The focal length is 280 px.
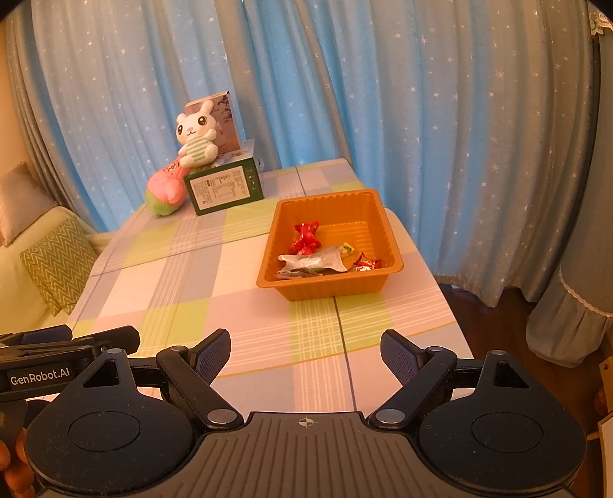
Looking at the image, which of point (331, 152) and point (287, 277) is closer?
point (287, 277)

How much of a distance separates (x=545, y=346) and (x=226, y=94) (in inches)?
62.61

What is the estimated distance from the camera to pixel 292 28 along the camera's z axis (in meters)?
0.722

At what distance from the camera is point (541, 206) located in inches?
34.34

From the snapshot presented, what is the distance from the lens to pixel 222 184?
742 mm

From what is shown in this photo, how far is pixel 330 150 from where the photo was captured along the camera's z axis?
3.248ft

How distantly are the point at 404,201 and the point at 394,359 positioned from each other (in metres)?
1.049

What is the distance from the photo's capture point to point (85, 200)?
1.299m

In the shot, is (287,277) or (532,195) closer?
(287,277)

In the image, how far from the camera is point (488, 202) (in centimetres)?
99.4

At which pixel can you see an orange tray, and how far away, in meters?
(390, 233), 0.457 meters

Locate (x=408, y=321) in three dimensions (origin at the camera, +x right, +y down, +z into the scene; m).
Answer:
(0.151, 0.082, 0.396)

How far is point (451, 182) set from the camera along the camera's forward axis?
1.006m

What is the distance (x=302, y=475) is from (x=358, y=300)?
1.358ft

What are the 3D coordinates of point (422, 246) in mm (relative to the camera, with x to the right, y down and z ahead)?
(529, -87, 1220)

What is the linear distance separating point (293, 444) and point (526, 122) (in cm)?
114.9

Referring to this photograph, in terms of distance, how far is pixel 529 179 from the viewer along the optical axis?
785 millimetres

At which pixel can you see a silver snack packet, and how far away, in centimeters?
[312, 262], 48.8 centimeters

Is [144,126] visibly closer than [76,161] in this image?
Yes

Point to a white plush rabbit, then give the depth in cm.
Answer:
(197, 136), 69.3 cm

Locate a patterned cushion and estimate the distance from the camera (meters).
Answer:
[57,261], 1.035 meters

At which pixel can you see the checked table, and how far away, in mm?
[172,290], 546 mm

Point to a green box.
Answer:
(224, 188)
